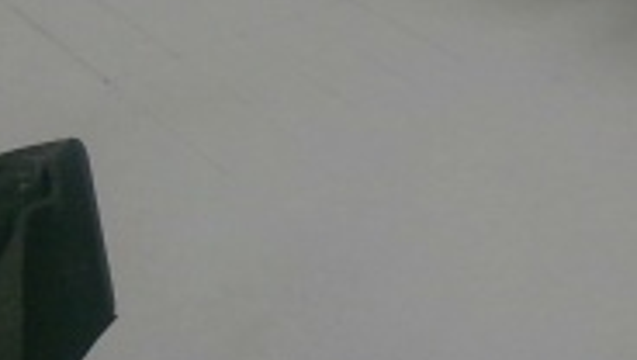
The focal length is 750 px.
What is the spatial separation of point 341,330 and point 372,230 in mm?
42

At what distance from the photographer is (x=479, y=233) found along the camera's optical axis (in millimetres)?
237

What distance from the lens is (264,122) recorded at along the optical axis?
281 millimetres

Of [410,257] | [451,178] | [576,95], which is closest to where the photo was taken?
[410,257]

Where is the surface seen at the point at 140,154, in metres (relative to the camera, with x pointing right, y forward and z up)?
(-0.058, 0.264, 0.008)

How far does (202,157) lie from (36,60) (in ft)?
0.289

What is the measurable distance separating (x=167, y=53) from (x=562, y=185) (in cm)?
16.4

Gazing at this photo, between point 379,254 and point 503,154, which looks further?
point 503,154

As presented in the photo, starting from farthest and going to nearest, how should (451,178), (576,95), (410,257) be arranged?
(576,95), (451,178), (410,257)

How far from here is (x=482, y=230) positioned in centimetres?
23.8

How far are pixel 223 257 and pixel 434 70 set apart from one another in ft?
0.440

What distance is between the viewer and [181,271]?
0.222 m

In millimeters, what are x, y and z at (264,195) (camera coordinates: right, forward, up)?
(-16, 248, -5)

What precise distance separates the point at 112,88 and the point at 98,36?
0.131 ft

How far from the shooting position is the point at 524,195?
252mm

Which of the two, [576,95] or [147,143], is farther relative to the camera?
[576,95]

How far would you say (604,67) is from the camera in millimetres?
323

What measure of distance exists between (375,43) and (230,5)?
68 millimetres

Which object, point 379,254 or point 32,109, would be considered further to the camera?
point 32,109

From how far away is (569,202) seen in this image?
0.249m

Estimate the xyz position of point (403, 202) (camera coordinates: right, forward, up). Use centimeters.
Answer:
(2.8, 24.7, -0.8)

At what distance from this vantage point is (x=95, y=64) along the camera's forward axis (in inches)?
12.05

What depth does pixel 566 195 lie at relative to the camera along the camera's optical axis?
0.828 feet
